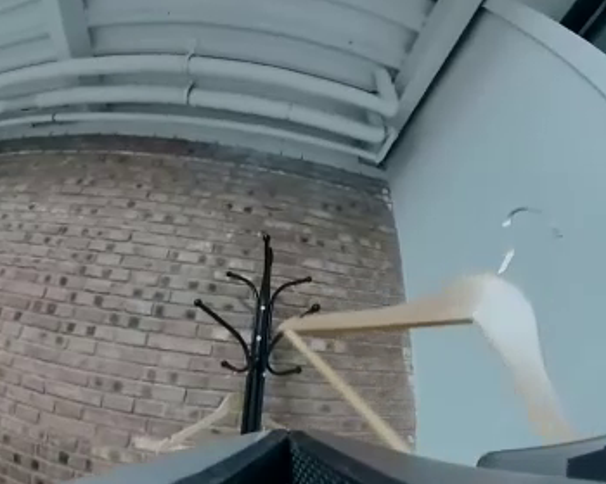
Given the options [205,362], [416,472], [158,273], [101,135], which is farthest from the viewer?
[101,135]

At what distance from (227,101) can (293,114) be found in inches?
12.05

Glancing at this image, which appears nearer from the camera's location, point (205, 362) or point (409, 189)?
point (205, 362)

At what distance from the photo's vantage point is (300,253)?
1.132 metres

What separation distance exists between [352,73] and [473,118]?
2.416ft

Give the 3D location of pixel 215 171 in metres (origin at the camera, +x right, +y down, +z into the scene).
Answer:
(-0.423, -0.358, 1.277)

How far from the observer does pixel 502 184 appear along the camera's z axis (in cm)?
78.3

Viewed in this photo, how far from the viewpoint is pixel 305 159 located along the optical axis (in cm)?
150.1

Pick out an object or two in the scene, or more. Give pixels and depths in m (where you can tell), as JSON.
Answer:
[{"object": "held hanger", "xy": [487, 320]}, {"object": "rack", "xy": [265, 320], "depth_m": 0.709}]

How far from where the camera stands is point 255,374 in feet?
1.990

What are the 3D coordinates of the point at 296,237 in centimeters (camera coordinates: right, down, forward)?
(-2.6, -2.0, 117.5)

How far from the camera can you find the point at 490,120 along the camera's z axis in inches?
34.46

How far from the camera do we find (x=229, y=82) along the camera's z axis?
4.631ft

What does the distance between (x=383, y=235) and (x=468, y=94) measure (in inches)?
29.89

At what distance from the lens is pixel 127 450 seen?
21.37 inches

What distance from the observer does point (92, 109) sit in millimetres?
1136

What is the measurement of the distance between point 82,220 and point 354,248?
1.236m

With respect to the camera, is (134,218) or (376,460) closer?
(376,460)
